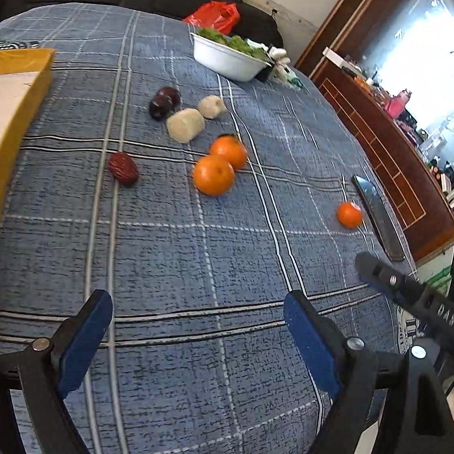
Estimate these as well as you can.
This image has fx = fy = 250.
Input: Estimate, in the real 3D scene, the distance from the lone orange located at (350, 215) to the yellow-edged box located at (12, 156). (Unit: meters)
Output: Roughly 0.349 m.
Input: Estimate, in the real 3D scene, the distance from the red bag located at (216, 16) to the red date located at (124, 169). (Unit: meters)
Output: Roughly 1.076 m.
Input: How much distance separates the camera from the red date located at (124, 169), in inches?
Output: Estimated at 7.1 in.
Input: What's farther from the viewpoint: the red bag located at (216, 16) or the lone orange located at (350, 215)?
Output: Farther: the red bag
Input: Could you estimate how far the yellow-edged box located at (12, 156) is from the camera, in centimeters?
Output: It's roughly 14.1 cm from the lens.
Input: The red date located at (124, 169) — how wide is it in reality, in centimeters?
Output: Approximately 2.0 cm.
